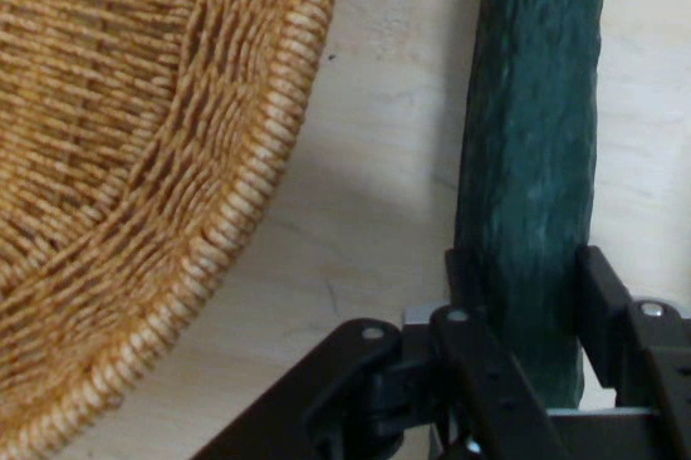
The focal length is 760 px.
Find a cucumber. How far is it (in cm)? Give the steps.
Pixel: (535, 142)
Edge pixels: (463, 149), (596, 156)
Size in the image = sqrt((596 - 463)^2 + (156 - 149)^2) = 133 px
True size ≈ 3.4 cm
Depth = focal length * true size / size in the image = 760 * 3.4 / 133 = 19.4 cm
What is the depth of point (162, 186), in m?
0.22
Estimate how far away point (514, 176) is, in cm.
18.9
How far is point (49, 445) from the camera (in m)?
0.15
